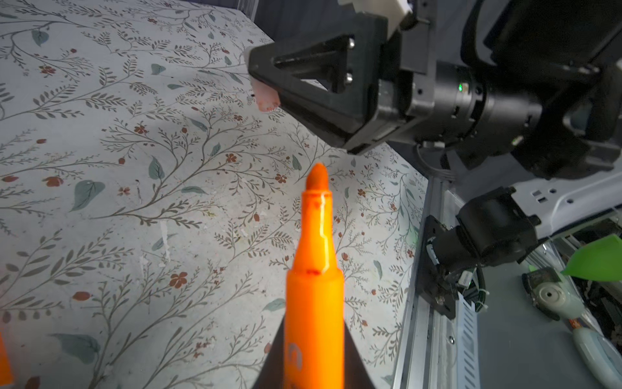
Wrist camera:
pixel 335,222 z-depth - 0.336 m
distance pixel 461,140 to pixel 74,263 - 0.311 m
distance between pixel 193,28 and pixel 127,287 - 0.485 m
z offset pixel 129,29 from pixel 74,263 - 0.185 m
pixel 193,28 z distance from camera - 0.450 m
